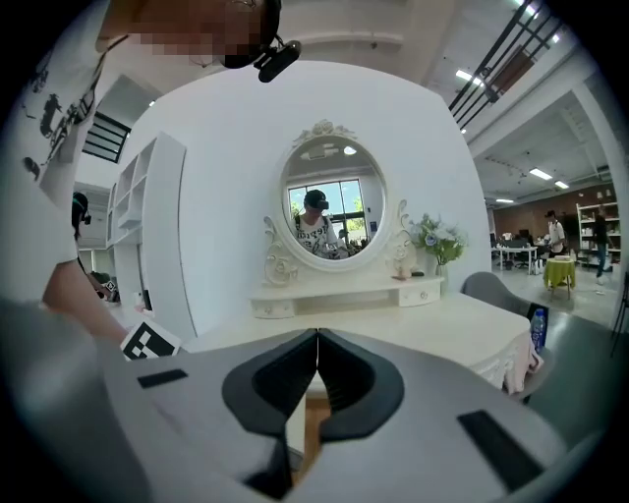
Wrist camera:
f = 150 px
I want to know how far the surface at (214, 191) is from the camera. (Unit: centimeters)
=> 68.1 cm
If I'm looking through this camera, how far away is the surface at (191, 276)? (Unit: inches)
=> 28.4 in
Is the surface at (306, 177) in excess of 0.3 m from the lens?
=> Yes
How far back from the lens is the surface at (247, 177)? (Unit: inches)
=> 25.6 in
